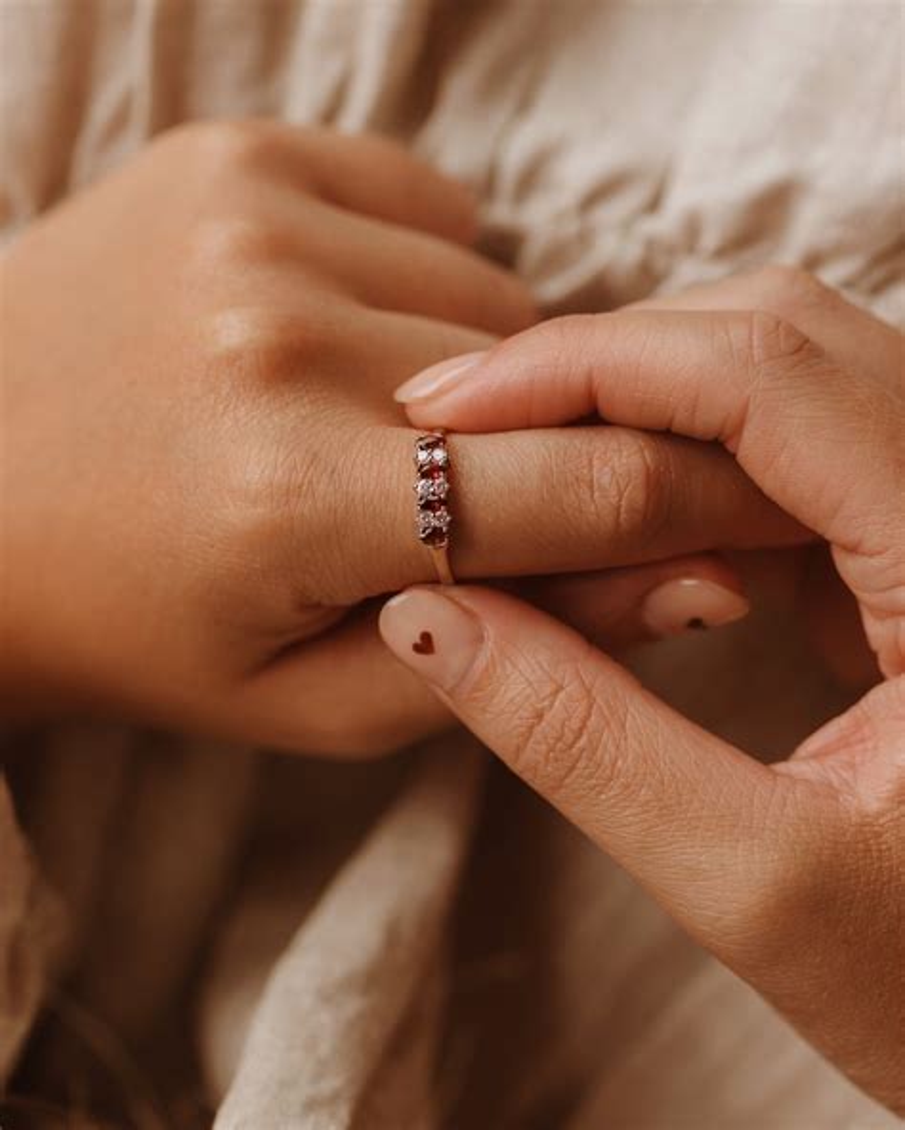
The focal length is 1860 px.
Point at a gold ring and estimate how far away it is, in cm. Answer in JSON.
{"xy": [434, 499], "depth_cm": 23.2}
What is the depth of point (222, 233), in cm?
25.1
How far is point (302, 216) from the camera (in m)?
0.258
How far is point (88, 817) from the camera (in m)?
0.290
